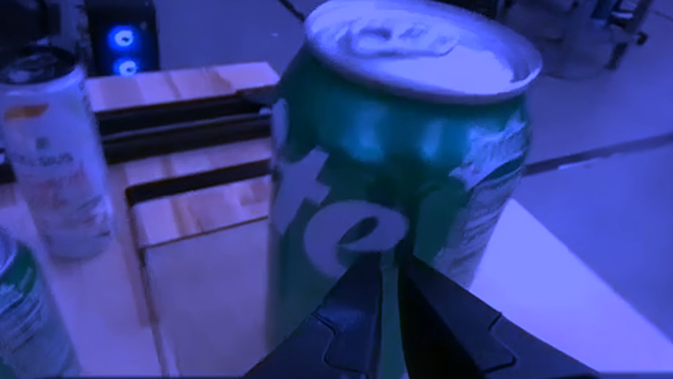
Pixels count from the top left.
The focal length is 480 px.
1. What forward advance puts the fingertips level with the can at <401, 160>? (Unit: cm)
1.5
